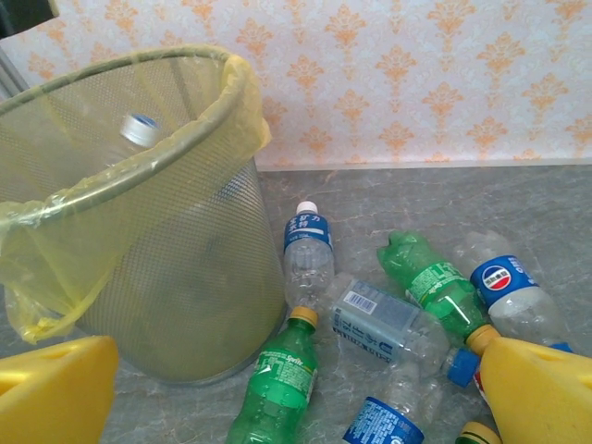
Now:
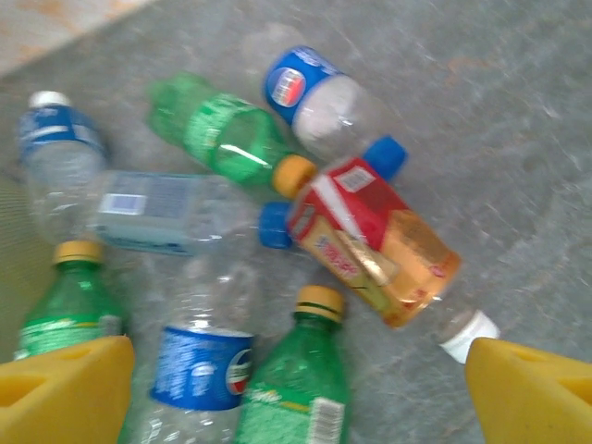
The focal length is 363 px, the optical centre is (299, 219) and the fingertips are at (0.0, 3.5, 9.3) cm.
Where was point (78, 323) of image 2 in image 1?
[304, 365]
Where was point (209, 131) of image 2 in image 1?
[436, 284]
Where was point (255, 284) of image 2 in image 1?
[439, 402]
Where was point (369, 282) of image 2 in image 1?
out of view
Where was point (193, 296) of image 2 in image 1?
[402, 387]
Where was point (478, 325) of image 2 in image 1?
out of view
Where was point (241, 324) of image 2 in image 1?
[426, 426]
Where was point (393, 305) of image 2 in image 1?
out of view
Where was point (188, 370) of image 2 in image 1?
[388, 437]
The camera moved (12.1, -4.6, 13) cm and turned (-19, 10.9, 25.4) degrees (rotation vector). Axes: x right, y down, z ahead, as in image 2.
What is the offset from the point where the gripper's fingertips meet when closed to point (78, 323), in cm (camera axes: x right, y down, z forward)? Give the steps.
In image 1: (304, 365)
Lens distortion: small
Without the rotation = (304, 365) rotated by (19, -10.9, -25.4) degrees = (271, 241)
Parallax in x = 271 - 78 = 193 px
Pixels from centre = 271 - 299 = -28 px
Depth = (focal length × move right - pixels from centre × move ahead) / parallax = (363 × 12.1 - (-28) × 13) / 193 = (4392.3 - (-364)) / 193 = 4756.3 / 193 = 24.6 cm
Right of the camera ≈ -15.2 cm
Down from the camera ≈ 7.2 cm
From the fingertips = (right, down, depth) - fingertips = (-15.2, 7.2, 24.6) - (0.0, 3.5, 9.3) = (-15.2, 3.7, 15.3) cm
Between the fingers? no
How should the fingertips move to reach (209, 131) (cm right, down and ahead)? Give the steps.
In image 1: (436, 284)
Lens distortion: small
Without the rotation = (436, 284) rotated by (19, -10.9, -25.4) degrees = (353, 117)
Parallax in x = 353 - 209 = 144 px
Pixels from centre = 353 - 299 = 54 px
Depth = (focal length × move right - pixels from centre × move ahead) / parallax = (363 × 12.1 - 54 × 13) / 144 = (4392.3 - 702) / 144 = 3690.3 / 144 = 25.6 cm
Right of the camera = (x - centre x) × depth / focal length = (209 - 299) × 25.6 / 363 = -6.3 cm
Down from the camera = (y - centre y) × depth / focal length = (131 - 219) × 25.6 / 363 = -6.2 cm
From the fingertips = (right, down, depth) - fingertips = (-6.3, -6.2, 25.6) - (0.0, 3.5, 9.3) = (-6.3, -9.7, 16.3) cm
Between the fingers? no
